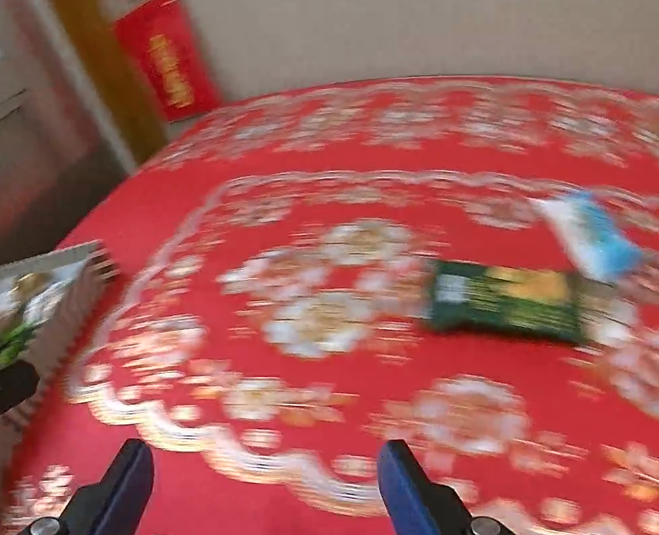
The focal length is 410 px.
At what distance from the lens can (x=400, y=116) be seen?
0.46 metres

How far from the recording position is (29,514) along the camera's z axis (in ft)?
0.56

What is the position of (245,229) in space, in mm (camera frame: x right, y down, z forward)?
(-70, -33, 344)

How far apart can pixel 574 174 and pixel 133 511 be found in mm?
374

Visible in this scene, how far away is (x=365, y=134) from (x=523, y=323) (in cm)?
30.1

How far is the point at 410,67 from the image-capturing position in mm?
575

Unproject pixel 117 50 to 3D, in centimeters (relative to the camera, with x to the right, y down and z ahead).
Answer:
(-39.3, -45.7, 66.7)

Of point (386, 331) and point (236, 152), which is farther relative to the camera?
point (236, 152)

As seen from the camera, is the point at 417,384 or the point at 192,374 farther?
the point at 192,374

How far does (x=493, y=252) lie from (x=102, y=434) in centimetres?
27.5

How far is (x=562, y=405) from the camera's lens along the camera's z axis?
16.9cm

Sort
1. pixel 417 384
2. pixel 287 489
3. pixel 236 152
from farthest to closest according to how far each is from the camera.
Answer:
pixel 236 152 > pixel 417 384 > pixel 287 489

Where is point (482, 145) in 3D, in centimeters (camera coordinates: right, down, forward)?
(14.9, -12.0, 36.9)

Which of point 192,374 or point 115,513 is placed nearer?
point 115,513

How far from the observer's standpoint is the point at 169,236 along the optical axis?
1.226ft

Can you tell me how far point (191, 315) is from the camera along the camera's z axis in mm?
277

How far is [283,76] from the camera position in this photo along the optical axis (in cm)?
65.2

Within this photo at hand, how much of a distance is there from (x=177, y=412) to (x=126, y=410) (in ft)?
0.14

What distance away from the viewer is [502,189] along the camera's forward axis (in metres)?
0.31

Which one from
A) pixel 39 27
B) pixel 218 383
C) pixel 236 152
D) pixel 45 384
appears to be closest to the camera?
pixel 218 383

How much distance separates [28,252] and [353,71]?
0.63 metres

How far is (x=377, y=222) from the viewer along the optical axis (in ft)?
1.01

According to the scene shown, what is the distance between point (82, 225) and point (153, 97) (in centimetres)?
41.3
